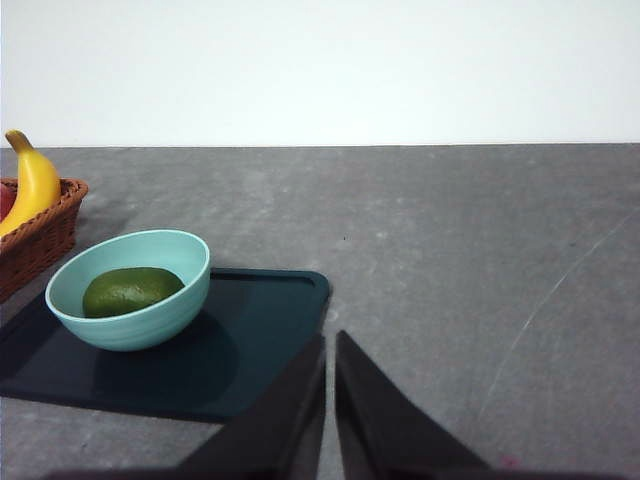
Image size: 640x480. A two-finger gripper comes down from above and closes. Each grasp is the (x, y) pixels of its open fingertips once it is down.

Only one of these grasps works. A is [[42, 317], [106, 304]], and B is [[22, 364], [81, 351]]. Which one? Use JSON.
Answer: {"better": "A", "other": "finger_hits_object"}

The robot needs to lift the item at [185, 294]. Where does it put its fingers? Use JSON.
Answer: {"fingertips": [[44, 334], [99, 315]]}

